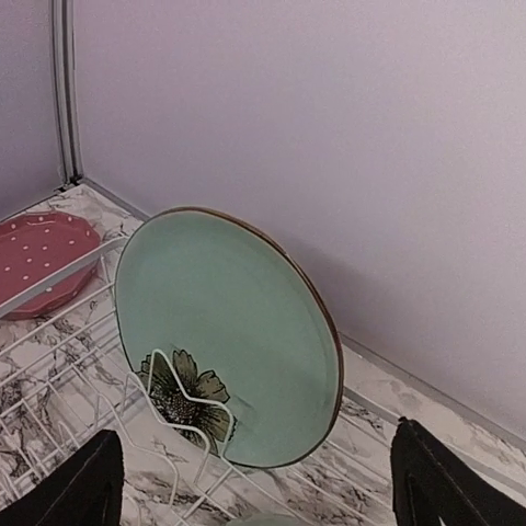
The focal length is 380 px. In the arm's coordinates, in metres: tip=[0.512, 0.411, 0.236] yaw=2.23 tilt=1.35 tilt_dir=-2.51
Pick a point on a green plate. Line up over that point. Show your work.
Green plate: at (227, 329)
Spot straight below the gripper: below the picture
Gap right in the picture ≈ -0.004 m
Gap up in the picture ≈ 0.129 m
Picture right, in the arm's axes = (cos(yaw), sin(yaw)) = (cos(2.23), sin(2.23)) = (-0.612, 0.790)
Picture up, in the arm's axes = (-sin(yaw), cos(yaw)) = (-0.790, -0.612)
Move = gap right × picture right + gap up × picture up = -0.004 × (-0.612, 0.790) + 0.129 × (-0.790, -0.612) = (-0.099, -0.082) m
Target = tip + move = (0.512, 0.411) + (-0.099, -0.082) = (0.413, 0.329) m
Distance to move = √((-0.099)² + (-0.082)²) = 0.129 m
Lined up to begin with (within 0.02 m)? 0.129 ≥ 0.02, so no
